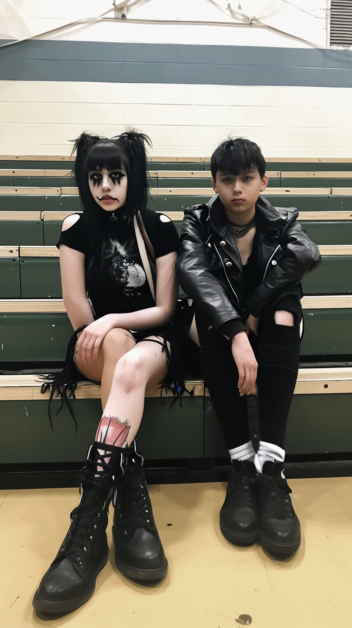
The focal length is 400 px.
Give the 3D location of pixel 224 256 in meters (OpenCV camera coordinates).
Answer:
(0.12, -0.14, 0.99)

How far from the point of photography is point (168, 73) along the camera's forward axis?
323cm

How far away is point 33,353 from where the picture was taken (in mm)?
1184

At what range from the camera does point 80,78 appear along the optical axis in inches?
126

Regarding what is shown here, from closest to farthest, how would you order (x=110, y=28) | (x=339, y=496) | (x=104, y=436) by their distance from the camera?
(x=104, y=436) → (x=339, y=496) → (x=110, y=28)

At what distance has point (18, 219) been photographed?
1.71 m

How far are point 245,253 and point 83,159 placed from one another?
1.53ft

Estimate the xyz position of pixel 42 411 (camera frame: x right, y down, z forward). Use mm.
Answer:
(-327, 239, 986)

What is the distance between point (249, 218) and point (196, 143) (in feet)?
8.60

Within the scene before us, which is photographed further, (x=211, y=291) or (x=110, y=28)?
(x=110, y=28)

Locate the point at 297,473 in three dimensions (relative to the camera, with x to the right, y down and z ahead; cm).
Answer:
(32, 41, 104)

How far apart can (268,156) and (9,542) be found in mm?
3354

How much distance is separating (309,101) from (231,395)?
3.29m

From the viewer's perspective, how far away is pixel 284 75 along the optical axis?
130 inches

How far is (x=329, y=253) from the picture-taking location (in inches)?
55.2

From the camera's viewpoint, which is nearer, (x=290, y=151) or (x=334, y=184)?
(x=334, y=184)

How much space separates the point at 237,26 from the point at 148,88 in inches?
34.1

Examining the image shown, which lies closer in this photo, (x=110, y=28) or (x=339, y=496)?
(x=339, y=496)

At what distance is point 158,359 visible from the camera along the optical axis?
91cm

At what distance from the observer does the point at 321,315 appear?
1204mm

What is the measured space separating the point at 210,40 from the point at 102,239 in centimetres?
301

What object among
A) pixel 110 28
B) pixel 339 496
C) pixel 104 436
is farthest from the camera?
pixel 110 28

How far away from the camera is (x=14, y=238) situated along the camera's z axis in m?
1.72
